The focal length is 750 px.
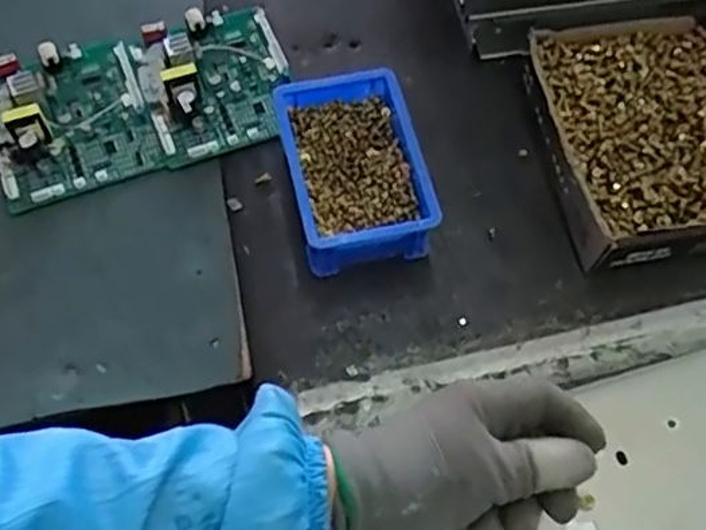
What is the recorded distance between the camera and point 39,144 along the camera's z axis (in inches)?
23.38

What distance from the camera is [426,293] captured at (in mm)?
569

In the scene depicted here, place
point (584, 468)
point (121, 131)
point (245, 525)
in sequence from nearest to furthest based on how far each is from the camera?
point (245, 525)
point (584, 468)
point (121, 131)

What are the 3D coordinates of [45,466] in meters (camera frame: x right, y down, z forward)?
(-0.129, 0.084, 0.317)

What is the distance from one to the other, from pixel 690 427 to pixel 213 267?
0.347m

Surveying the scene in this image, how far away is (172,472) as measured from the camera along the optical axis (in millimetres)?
336

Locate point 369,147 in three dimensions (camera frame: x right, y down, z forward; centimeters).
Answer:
(1.3, -9.2, 59.2)

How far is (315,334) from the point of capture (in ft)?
1.802

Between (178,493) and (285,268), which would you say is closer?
(178,493)

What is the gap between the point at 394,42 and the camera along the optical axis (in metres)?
0.692

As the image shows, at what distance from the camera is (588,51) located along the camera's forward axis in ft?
2.075

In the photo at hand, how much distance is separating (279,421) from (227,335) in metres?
0.200

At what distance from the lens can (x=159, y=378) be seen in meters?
0.529

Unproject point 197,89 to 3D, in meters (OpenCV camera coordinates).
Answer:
(-0.128, -0.144, 0.618)

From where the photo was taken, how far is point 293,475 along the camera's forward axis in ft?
1.122

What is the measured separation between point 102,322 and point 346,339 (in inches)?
6.89

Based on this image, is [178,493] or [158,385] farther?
[158,385]

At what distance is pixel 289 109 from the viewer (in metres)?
0.588

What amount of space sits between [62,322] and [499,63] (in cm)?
42.5

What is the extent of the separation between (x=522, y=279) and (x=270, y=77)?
0.276 metres

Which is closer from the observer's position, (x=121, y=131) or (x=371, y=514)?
(x=371, y=514)

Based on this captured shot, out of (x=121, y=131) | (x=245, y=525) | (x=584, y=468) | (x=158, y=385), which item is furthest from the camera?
(x=121, y=131)

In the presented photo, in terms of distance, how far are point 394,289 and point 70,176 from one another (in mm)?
271
